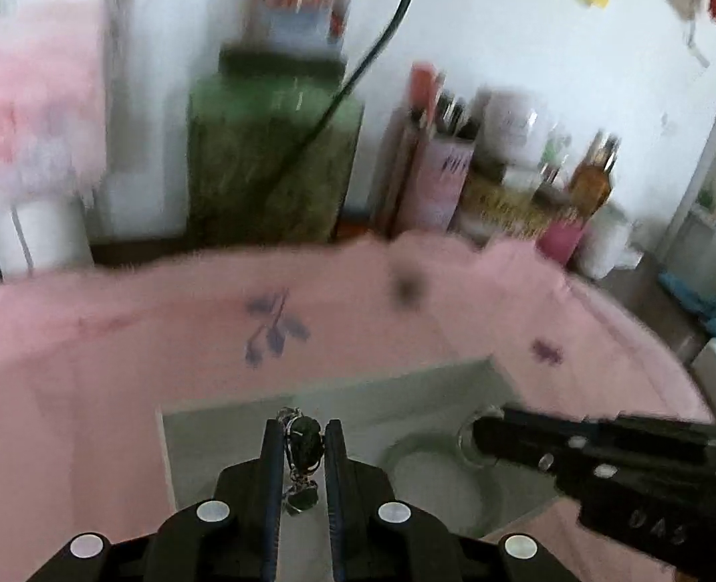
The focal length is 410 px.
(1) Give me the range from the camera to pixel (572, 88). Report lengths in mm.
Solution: 409 mm
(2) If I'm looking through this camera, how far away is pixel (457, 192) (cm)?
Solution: 36.5 cm
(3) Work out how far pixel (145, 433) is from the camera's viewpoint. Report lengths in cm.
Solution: 18.3 cm
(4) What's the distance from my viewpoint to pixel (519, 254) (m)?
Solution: 0.385 m
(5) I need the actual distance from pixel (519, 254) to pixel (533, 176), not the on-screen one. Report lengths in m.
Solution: 0.080 m
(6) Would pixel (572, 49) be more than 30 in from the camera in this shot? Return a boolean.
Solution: false
